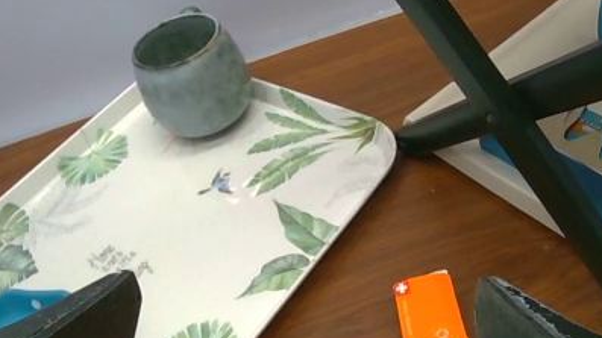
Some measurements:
what move in the camera's directions, left/right, up/down and forward/back, gets the grey cup at [191, 67] to where the leaf-patterned tray at [222, 223] is?
right by 26mm; down by 125mm; back by 7mm

Can you confirm whether the grey cup is narrower than 200mm? Reply YES or NO.
YES

